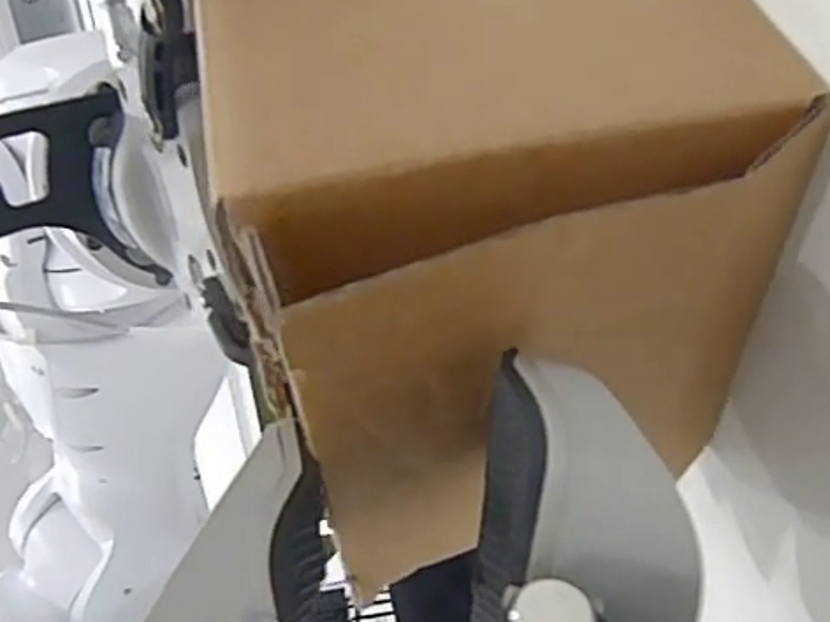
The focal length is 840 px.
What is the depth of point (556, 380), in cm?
11.0
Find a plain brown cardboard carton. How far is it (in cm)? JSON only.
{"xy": [496, 115], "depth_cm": 10.4}
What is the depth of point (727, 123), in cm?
10.4
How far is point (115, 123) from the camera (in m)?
0.260
